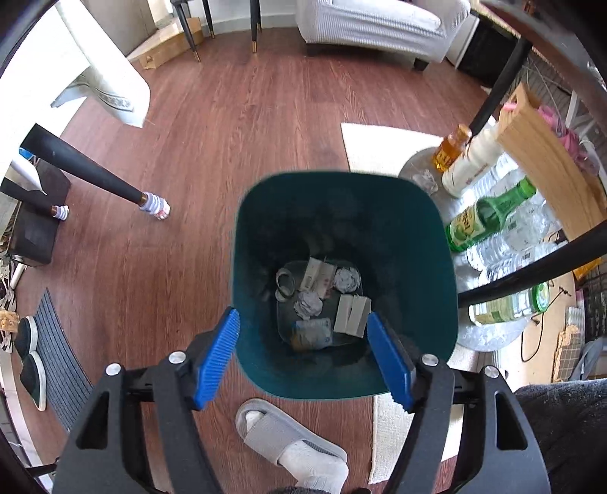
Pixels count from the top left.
What distance is the bin @ (404,253) from the camera at in centimetres? Answer in JSON.
Answer:
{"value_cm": 31.2}
Which one is less deep in the scene, point (367,216) or point (115,359)? Answer in JSON.
Answer:
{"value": "point (367,216)"}
Identify the one closer to the camera: point (313,428) or point (134,303). Answer in JSON.
Answer:
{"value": "point (313,428)"}
